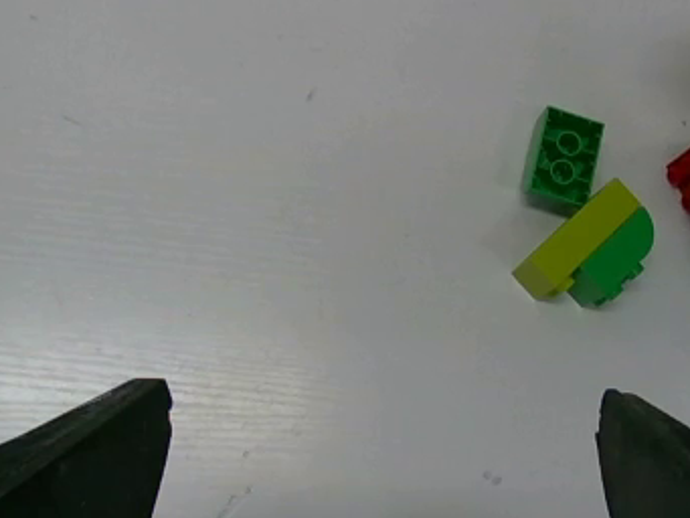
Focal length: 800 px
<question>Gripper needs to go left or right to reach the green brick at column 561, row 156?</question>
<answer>right</answer>
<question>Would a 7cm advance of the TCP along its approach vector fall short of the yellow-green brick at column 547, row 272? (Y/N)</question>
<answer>Y.</answer>
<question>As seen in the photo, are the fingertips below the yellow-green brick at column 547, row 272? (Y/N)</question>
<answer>Y.</answer>
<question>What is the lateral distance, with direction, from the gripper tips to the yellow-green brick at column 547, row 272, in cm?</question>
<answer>6.9 right</answer>
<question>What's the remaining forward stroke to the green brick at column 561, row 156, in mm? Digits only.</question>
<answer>237</answer>
